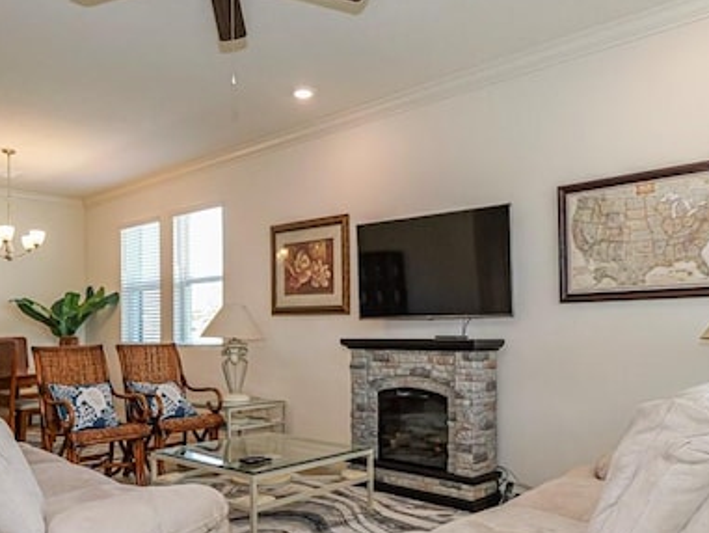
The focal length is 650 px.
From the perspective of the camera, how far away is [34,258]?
757 cm

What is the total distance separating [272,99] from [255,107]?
0.21 m

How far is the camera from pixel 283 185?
563 cm

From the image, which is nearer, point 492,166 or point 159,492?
point 159,492

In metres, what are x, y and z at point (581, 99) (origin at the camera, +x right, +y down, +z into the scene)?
(1.31, -0.95, 3.87)

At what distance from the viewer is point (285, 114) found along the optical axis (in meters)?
5.14

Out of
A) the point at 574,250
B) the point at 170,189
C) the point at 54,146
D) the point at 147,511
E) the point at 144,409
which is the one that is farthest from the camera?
the point at 170,189

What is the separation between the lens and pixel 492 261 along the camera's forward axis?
4062mm

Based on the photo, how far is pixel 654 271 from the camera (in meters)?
3.48

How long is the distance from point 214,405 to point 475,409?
2.86m

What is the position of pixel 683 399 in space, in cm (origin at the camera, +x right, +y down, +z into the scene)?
(71, 29, 139)

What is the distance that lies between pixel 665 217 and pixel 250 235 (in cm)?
354

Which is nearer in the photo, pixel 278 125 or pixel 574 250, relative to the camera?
pixel 574 250

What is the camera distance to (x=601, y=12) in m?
3.56

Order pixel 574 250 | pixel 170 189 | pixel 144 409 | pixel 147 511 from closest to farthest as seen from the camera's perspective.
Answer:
pixel 147 511 < pixel 574 250 < pixel 144 409 < pixel 170 189

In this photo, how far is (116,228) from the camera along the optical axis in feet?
24.8

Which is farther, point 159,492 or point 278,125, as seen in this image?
point 278,125

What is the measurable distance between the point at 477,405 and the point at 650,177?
1.61 m

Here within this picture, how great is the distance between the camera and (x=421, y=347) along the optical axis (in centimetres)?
425

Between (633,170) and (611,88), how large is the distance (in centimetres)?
50

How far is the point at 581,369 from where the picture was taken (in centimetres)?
375

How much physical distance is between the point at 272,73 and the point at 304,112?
2.61 ft

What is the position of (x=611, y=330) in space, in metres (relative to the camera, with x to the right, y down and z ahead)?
(1.44, 0.37, 3.64)
